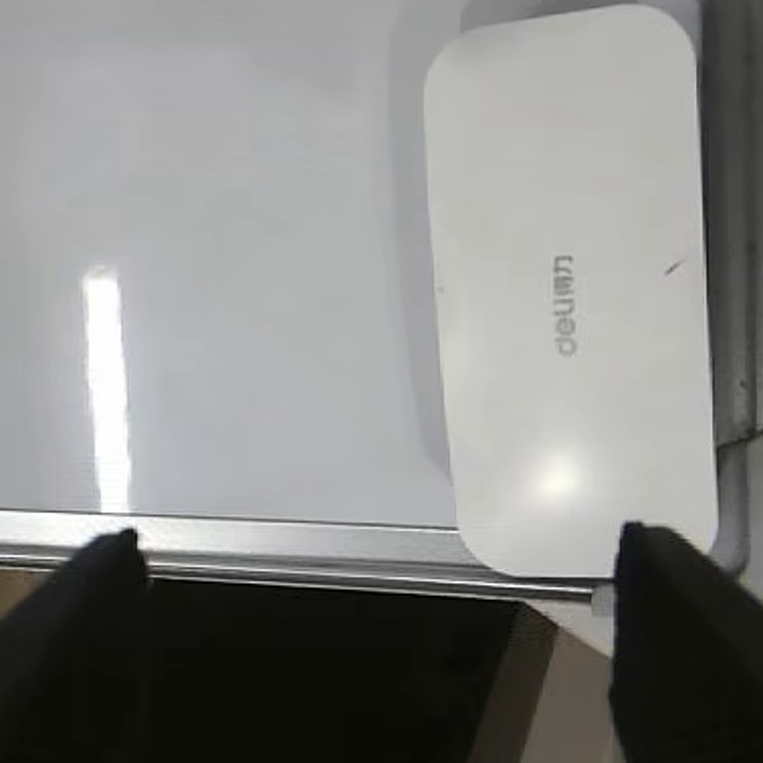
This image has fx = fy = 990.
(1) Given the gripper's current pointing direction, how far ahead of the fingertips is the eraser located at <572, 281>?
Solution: 12.0 centimeters
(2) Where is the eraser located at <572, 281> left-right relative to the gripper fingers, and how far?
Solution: right 4.9 centimeters
